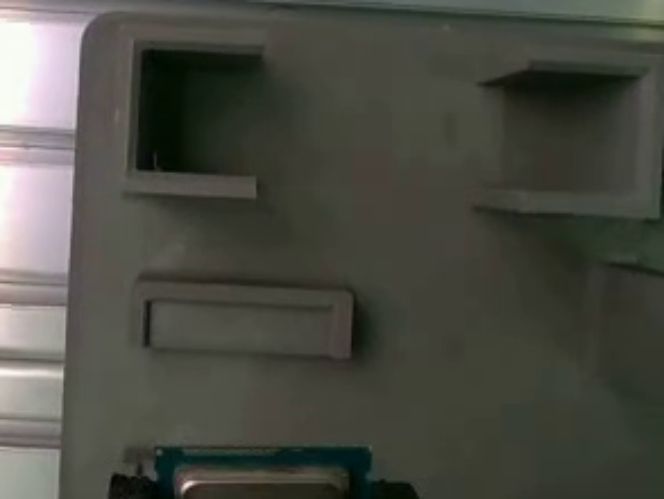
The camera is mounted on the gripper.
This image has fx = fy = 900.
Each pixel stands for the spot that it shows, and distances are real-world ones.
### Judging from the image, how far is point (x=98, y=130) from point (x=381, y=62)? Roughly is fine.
Approximately 79 mm.

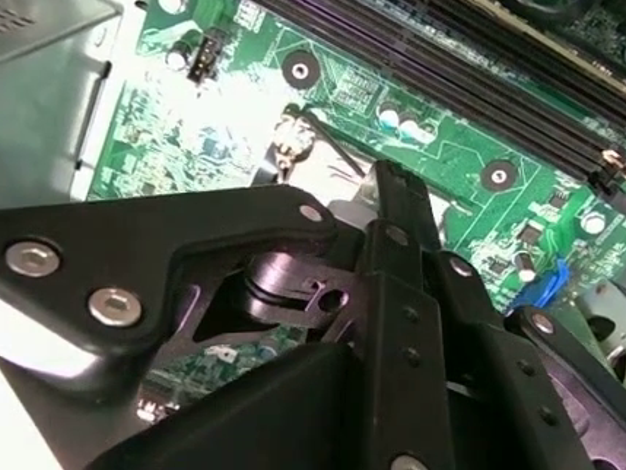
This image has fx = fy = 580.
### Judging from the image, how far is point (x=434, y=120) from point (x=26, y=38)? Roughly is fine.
Approximately 118 mm.

